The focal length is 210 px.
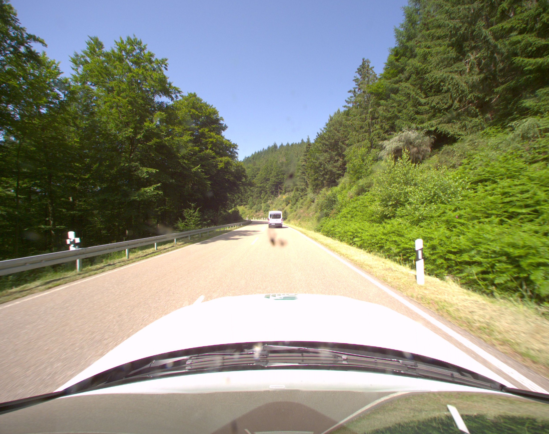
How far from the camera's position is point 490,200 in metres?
6.77

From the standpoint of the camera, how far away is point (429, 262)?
20.6ft

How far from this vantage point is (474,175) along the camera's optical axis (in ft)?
30.2

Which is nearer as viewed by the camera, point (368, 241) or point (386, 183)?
point (368, 241)

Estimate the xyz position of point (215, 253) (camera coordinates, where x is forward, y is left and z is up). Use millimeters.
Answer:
(8867, 2722, -1624)

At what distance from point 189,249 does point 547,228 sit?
12.2 metres

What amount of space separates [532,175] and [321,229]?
1543 centimetres

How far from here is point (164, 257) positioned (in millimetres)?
8464

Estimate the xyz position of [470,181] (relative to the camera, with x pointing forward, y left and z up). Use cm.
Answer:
(915, -857, 152)

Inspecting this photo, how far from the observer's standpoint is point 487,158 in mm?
9074

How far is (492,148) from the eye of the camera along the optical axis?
10.2 metres

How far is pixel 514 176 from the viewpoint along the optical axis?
24.5ft

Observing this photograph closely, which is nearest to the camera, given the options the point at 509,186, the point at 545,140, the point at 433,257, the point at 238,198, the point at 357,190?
the point at 433,257

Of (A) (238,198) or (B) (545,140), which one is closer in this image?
(B) (545,140)

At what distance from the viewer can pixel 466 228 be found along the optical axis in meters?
6.25

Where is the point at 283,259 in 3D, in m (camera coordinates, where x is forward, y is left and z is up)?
(7.38, -0.17, -1.55)

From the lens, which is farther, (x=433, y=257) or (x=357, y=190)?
(x=357, y=190)

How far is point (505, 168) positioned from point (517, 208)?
338 centimetres

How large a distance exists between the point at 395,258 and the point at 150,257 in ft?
32.2

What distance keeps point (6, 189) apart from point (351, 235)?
33.7m

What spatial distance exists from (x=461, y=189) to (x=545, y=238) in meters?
7.10

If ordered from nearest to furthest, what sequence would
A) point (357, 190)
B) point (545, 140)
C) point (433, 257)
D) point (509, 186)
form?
point (433, 257) → point (509, 186) → point (545, 140) → point (357, 190)

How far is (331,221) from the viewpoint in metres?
18.7
